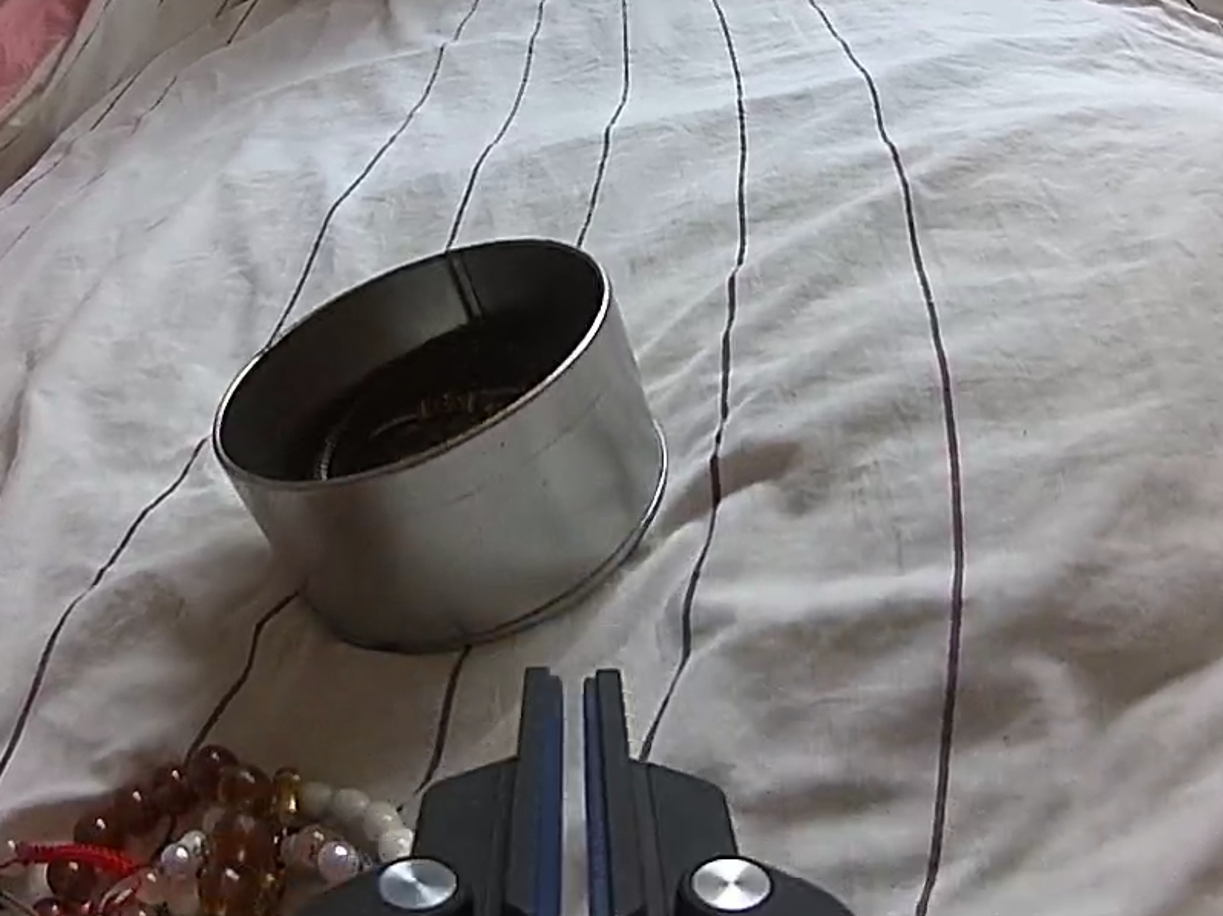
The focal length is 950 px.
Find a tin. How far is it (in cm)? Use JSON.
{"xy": [478, 549], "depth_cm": 18.8}
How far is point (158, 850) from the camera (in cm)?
17.2
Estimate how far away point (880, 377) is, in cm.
21.7
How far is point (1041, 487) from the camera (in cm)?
17.9
